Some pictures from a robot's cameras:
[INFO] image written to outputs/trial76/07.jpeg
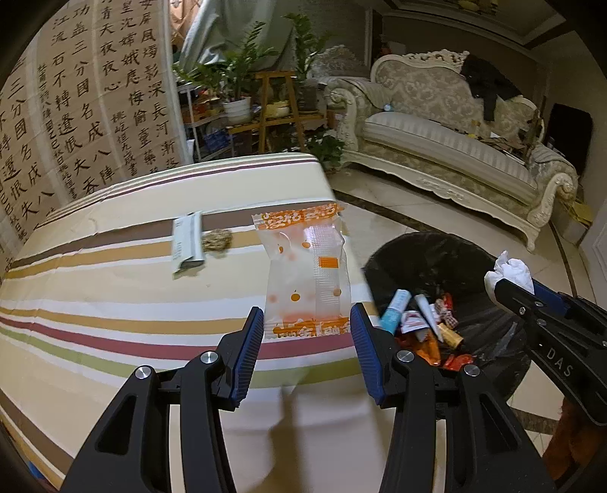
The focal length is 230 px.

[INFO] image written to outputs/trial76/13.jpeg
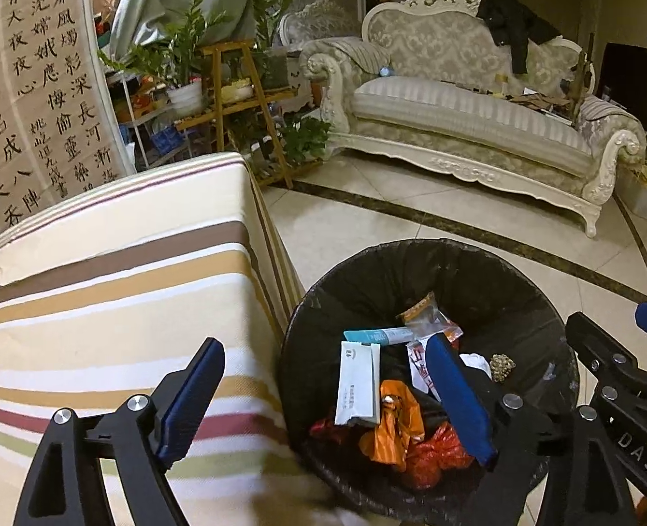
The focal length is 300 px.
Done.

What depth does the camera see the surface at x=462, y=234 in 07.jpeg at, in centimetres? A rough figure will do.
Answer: The depth is 117 cm.
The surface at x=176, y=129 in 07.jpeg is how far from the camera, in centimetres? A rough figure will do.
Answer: Approximately 84 cm.
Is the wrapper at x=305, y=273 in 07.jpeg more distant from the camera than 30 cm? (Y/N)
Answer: N
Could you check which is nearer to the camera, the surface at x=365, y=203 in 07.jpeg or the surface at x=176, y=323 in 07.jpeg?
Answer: Pretty sure it's the surface at x=176, y=323 in 07.jpeg.
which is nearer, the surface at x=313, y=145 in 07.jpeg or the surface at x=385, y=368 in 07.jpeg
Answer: The surface at x=385, y=368 in 07.jpeg, I think.
